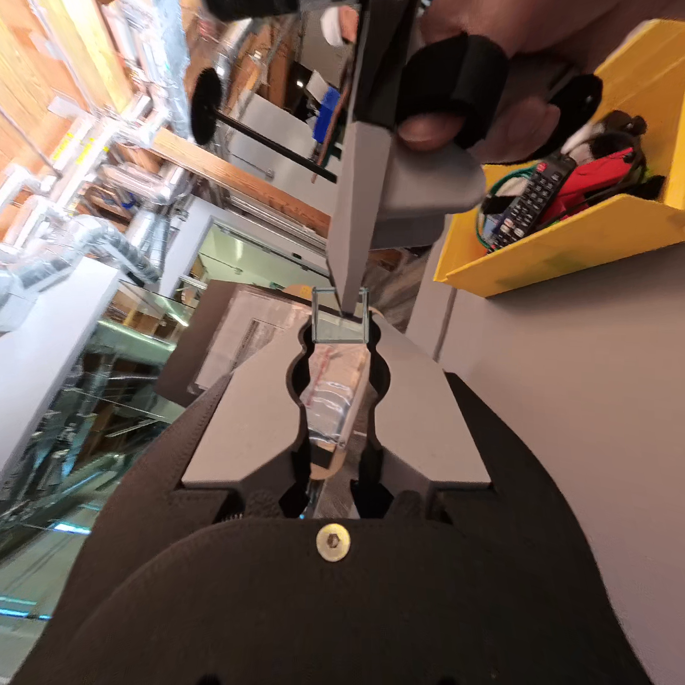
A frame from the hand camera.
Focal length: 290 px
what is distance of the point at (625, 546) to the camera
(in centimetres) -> 23.5 centimetres
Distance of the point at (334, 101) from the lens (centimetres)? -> 207.4 centimetres
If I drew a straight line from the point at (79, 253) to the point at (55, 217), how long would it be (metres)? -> 0.285 metres
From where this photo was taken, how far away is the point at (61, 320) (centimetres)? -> 229.8 centimetres
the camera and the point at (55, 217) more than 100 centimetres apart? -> yep
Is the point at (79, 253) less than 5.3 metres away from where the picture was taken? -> yep
